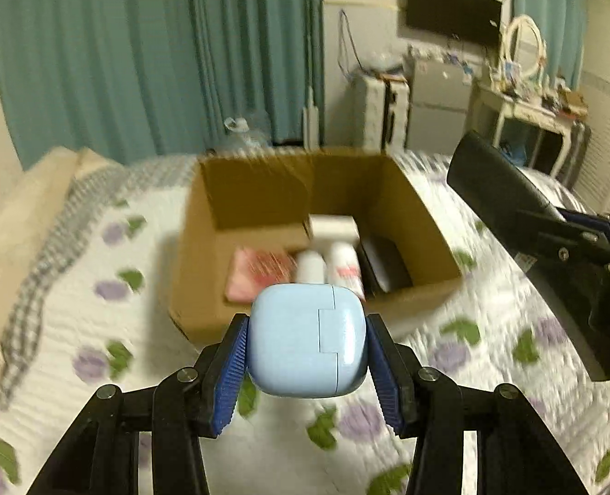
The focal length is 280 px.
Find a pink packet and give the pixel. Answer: (x=257, y=275)
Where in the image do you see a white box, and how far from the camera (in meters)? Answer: (x=333, y=226), 0.299 metres
